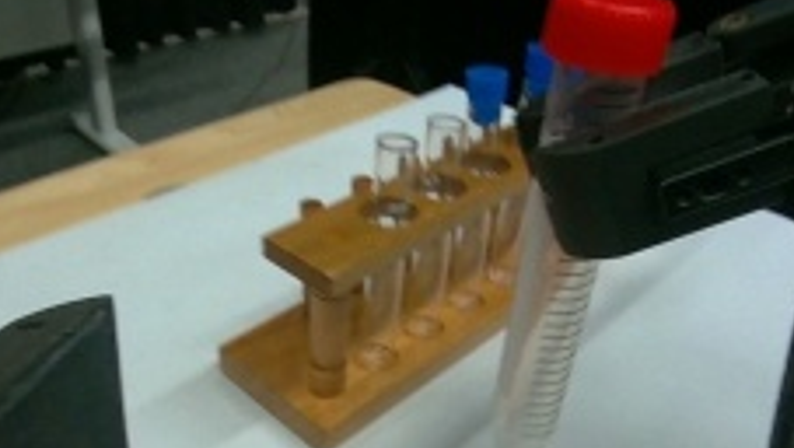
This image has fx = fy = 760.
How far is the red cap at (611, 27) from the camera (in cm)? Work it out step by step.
Actual size: about 2.0 cm
Opposite edges: (547, 11), (666, 41)
Apparent size = sqrt((666 - 547)^2 + (41 - 11)^2) = 123 px
Depth = focal length * actual size / apparent size = 760 * 2.0 / 123 = 12.4 cm
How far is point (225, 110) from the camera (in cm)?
201.8
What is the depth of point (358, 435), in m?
0.308
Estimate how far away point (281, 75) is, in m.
2.275
